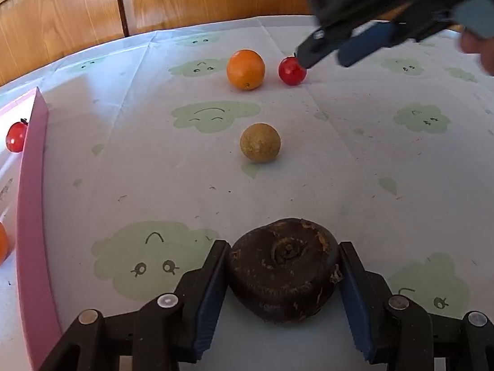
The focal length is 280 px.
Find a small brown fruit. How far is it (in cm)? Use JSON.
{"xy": [260, 141], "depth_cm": 15.8}
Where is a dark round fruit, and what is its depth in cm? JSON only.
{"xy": [282, 270], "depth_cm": 9.7}
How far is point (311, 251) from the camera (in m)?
0.102
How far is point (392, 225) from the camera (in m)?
0.139
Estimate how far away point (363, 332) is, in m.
0.071
